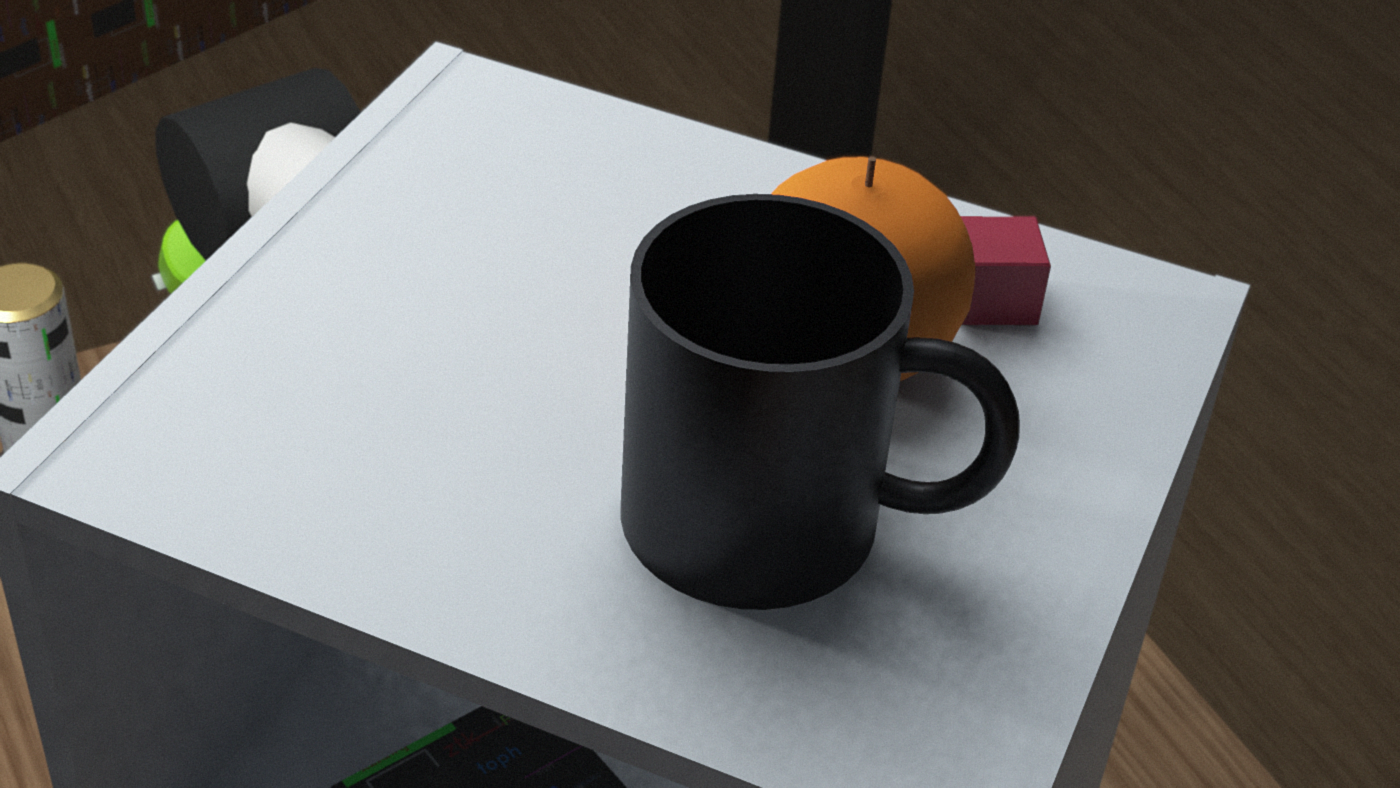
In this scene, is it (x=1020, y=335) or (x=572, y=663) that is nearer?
(x=572, y=663)

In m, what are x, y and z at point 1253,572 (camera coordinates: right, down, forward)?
(0.747, 0.241, 2.776)

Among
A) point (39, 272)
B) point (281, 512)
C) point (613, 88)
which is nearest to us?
point (281, 512)

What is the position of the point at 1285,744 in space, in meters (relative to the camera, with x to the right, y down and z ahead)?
(0.728, 0.436, 2.556)

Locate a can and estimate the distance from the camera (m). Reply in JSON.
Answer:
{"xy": [32, 348], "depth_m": 1.197}

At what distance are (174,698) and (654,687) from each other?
26.4 centimetres

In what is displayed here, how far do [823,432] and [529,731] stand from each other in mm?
300

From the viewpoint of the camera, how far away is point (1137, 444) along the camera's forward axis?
677mm

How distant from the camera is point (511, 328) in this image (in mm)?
703

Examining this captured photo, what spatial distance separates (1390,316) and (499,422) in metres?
2.79

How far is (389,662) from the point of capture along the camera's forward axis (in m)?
0.60

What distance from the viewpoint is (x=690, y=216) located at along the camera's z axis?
0.60 metres

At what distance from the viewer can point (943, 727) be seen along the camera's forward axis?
58.3cm

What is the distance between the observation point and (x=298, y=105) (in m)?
1.24

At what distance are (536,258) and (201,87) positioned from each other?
291.3 centimetres

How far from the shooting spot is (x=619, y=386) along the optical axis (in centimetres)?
68.4

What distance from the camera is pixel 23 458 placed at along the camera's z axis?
2.108ft

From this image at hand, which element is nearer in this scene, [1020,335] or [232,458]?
[232,458]
